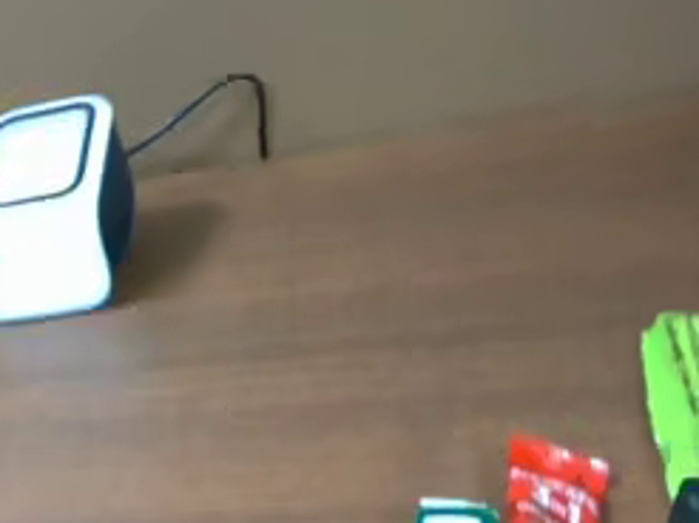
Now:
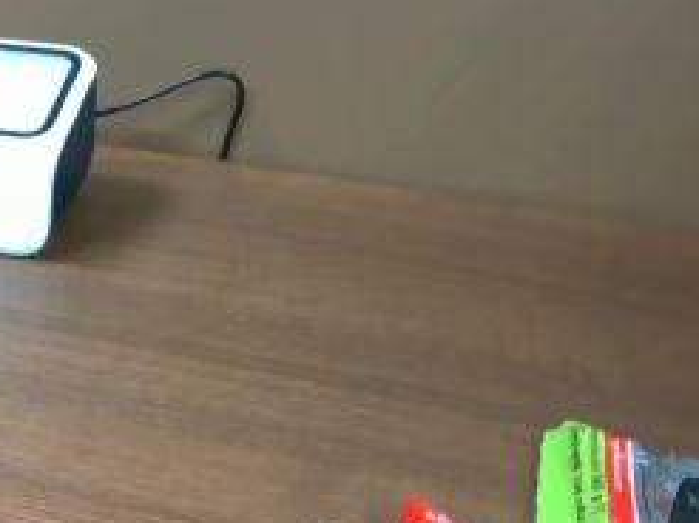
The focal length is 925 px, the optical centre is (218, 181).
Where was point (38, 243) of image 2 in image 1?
[103, 292]
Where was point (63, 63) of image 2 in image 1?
[80, 115]
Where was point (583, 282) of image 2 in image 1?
[650, 170]
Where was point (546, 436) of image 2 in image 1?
[644, 336]
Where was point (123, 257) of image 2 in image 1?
[188, 281]
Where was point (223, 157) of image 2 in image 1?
[263, 156]
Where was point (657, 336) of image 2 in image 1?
out of view
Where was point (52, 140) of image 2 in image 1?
[88, 191]
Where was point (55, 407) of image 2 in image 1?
[155, 445]
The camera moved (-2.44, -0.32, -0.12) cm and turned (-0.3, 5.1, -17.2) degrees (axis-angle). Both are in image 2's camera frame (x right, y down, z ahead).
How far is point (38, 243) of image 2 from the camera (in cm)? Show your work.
Match in image 1: (103, 292)
Lens distortion: small
Without the rotation = (103, 292) rotated by (0.3, -5.1, 17.2) degrees = (-8, 237)
Disparity in x = -8 - 38 = -46 px
Pixels from centre = -8 - 218 = -226 px
Depth = (focal length * move right - pixels from centre * move ahead) / disparity = (925 * (-2.44) - (-226) * (-0.12)) / (-46) = (-2257 - 27.12) / (-46) = -2284.12 / (-46) = 49.7 cm
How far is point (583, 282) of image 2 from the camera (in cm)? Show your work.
Match in image 1: (650, 170)
Lens distortion: small
Without the rotation = (650, 170) rotated by (0.3, -5.1, 17.2) degrees = (540, 277)
Disparity in x = 540 - 583 = -43 px
Pixels from centre = 540 - 218 = 322 px
Depth = (focal length * move right - pixels from centre * move ahead) / disparity = (925 * (-2.44) - 322 * (-0.12)) / (-43) = (-2257 - (-38.64)) / (-43) = -2218.36 / (-43) = 51.6 cm
